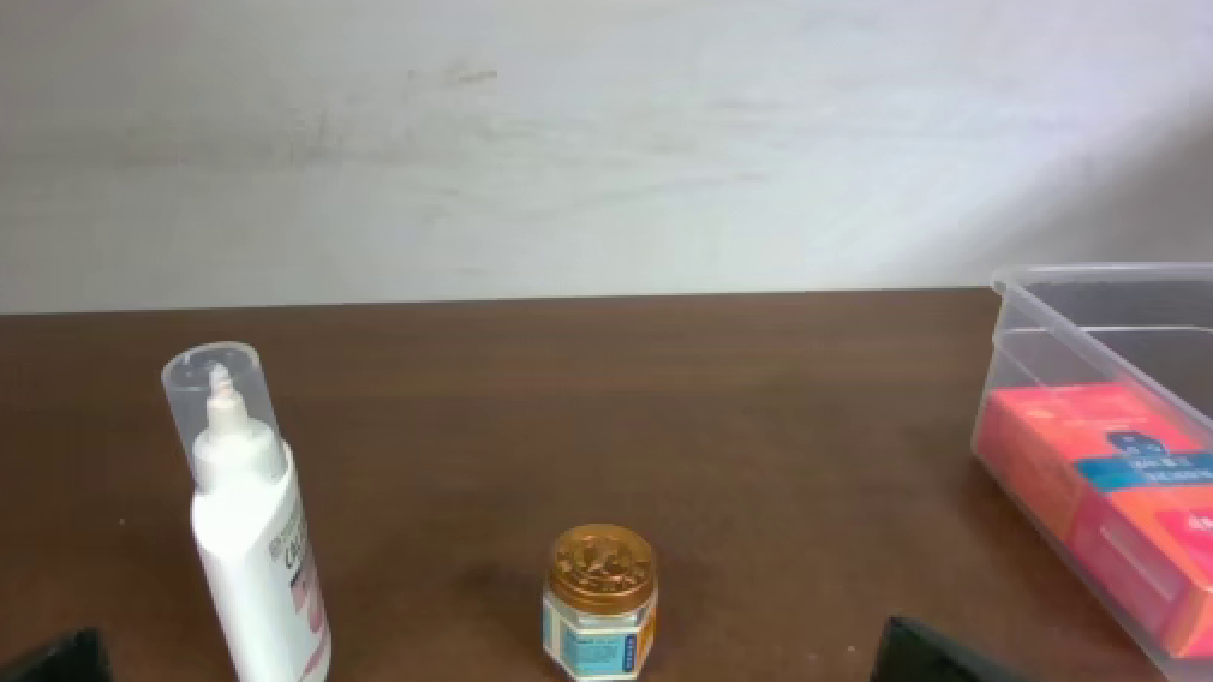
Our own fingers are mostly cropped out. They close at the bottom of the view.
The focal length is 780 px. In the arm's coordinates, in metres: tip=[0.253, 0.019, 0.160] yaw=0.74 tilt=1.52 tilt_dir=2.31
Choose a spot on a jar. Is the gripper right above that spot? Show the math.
Jar: pixel (601, 582)
Spot straight below the gripper: below the picture
Offset right in the picture ≈ 0.032 m
Offset up in the picture ≈ 0.145 m
Picture right, in the arm's axes = (cos(yaw), sin(yaw)) = (cos(0.74), sin(0.74)) = (0.738, 0.674)
Picture up, in the arm's axes = (-sin(yaw), cos(yaw)) = (-0.674, 0.738)
Move = offset right × picture right + offset up × picture up = 0.032 × (0.738, 0.674) + 0.145 × (-0.674, 0.738) = (-0.074, 0.129) m
Target = tip + move = (0.253, 0.019) + (-0.074, 0.129) = (0.179, 0.148) m
Length of the move = √((-0.074)² + 0.129²) = 0.149 m
Lined up (within 0.02 m)? 0.149 ≥ 0.02, so no
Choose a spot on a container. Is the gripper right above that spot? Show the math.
Container: pixel (1118, 438)
Spot straight below the gripper: below the picture
Offset right in the picture ≈ 0.257 m
Offset up in the picture ≈ 0.208 m
Picture right, in the arm's axes = (cos(yaw), sin(yaw)) = (cos(0.74), sin(0.74)) = (0.738, 0.674)
Picture up, in the arm's axes = (-sin(yaw), cos(yaw)) = (-0.674, 0.738)
Move = offset right × picture right + offset up × picture up = 0.257 × (0.738, 0.674) + 0.208 × (-0.674, 0.738) = (0.049, 0.327) m
Target = tip + move = (0.253, 0.019) + (0.049, 0.327) = (0.302, 0.346) m
Length of the move = √(0.049² + 0.327²) = 0.331 m
Lined up (within 0.02 m)? 0.331 ≥ 0.02, so no
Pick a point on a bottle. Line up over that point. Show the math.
Bottle: pixel (248, 515)
Spot straight below the gripper: below the picture
Offset right in the picture ≈ -0.079 m
Offset up in the picture ≈ 0.124 m
Picture right, in the arm's axes = (cos(yaw), sin(yaw)) = (cos(0.74), sin(0.74)) = (0.738, 0.674)
Picture up, in the arm's axes = (-sin(yaw), cos(yaw)) = (-0.674, 0.738)
Move = offset right × picture right + offset up × picture up = -0.079 × (0.738, 0.674) + 0.124 × (-0.674, 0.738) = (-0.142, 0.038) m
Target = tip + move = (0.253, 0.019) + (-0.142, 0.038) = (0.111, 0.057) m
Length of the move = √((-0.142)² + 0.038²) = 0.147 m
Lined up before moving (within 0.02 m)? 0.147 ≥ 0.02, so no
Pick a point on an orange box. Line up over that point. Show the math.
Orange box: pixel (1134, 495)
Spot straight below the gripper: below the picture
Offset right in the picture ≈ 0.248 m
Offset up in the picture ≈ 0.181 m
Picture right, in the arm's axes = (cos(yaw), sin(yaw)) = (cos(0.74), sin(0.74)) = (0.738, 0.674)
Picture up, in the arm's axes = (-sin(yaw), cos(yaw)) = (-0.674, 0.738)
Move = offset right × picture right + offset up × picture up = 0.248 × (0.738, 0.674) + 0.181 × (-0.674, 0.738) = (0.061, 0.301) m
Target = tip + move = (0.253, 0.019) + (0.061, 0.301) = (0.314, 0.320) m
Length of the move = √(0.061² + 0.301²) = 0.307 m
Lined up before moving (within 0.02 m)? 0.307 ≥ 0.02, so no
